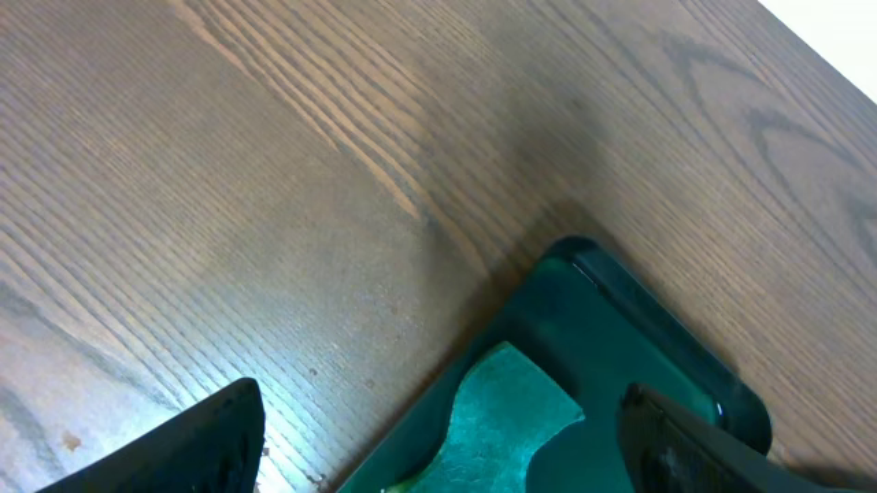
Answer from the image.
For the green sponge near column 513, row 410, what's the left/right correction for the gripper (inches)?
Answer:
right by 1.7
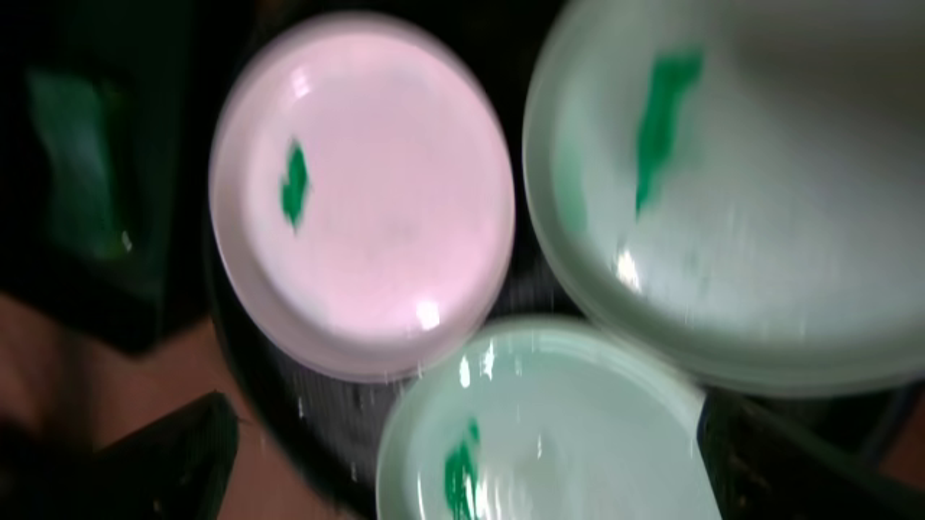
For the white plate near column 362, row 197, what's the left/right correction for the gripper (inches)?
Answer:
left by 2.2
